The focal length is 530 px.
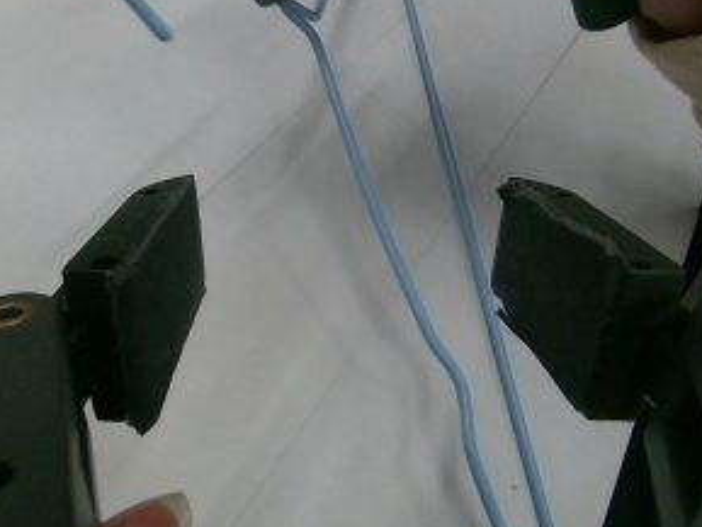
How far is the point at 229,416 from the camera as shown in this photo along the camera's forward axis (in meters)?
0.182

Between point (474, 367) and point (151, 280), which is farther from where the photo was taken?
point (474, 367)

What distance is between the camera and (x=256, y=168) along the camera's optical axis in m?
0.239

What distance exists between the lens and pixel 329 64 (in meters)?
0.285

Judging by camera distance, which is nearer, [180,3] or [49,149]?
[49,149]

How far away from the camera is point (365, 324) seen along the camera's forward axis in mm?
213

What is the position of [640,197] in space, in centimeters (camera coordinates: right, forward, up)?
(15.3, 29.0, 3.5)

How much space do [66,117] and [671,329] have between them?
0.240m

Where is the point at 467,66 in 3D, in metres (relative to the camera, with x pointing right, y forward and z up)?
(0.067, 0.312, 0.115)

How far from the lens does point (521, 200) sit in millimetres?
105

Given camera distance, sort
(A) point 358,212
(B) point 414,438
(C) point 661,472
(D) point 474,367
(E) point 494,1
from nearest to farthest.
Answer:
(C) point 661,472 → (B) point 414,438 → (D) point 474,367 → (A) point 358,212 → (E) point 494,1

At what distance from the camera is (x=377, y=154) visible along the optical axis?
0.261m

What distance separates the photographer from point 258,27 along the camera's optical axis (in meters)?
0.288

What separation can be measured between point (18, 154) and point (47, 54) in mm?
63

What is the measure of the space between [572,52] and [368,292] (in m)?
0.231

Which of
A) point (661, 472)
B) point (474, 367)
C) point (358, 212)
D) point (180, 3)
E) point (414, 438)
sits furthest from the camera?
point (180, 3)

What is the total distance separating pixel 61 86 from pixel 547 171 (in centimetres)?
24.5

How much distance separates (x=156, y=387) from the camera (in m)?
0.085

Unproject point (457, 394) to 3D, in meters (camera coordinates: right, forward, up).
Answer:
(0.041, 0.207, -0.051)

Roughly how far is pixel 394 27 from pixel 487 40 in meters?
0.059

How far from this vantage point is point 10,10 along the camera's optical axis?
0.251 meters

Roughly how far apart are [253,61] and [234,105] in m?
0.034

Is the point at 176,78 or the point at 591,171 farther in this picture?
the point at 591,171
